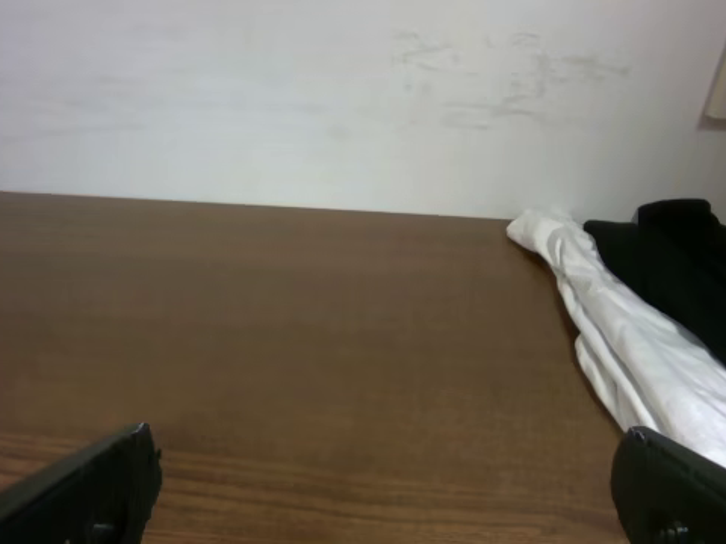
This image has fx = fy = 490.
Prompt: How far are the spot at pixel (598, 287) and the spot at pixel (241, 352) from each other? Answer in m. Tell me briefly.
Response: Approximately 0.309 metres.

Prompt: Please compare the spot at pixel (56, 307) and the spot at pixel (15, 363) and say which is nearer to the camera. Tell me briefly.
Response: It looks like the spot at pixel (15, 363) is nearer.

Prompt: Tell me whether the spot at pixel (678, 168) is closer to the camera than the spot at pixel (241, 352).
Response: no

